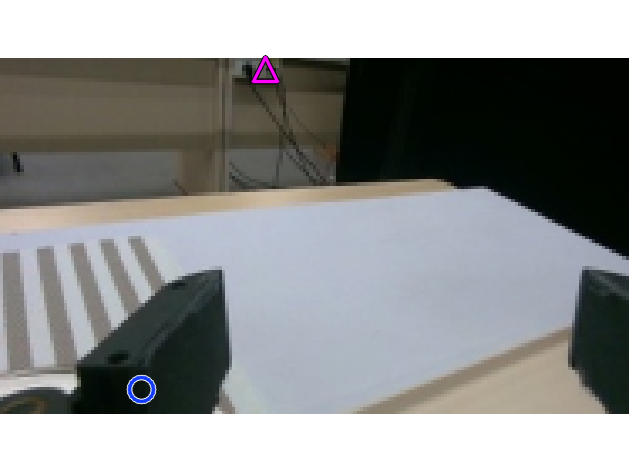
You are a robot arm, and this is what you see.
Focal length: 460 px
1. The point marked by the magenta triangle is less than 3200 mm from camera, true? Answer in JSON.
{"estimate": true}
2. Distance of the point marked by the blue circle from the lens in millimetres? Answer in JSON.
{"estimate_mm": 67}
